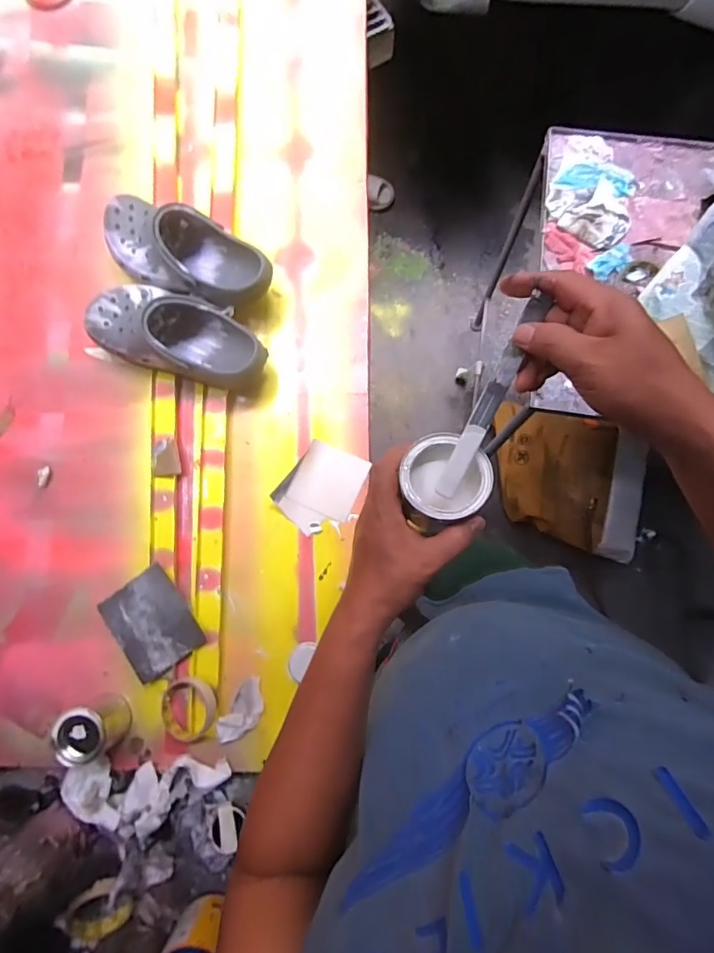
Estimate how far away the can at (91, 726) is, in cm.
66.7
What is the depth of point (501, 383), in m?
0.352
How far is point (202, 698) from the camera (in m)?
0.662
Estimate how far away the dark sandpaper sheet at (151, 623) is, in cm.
70.9
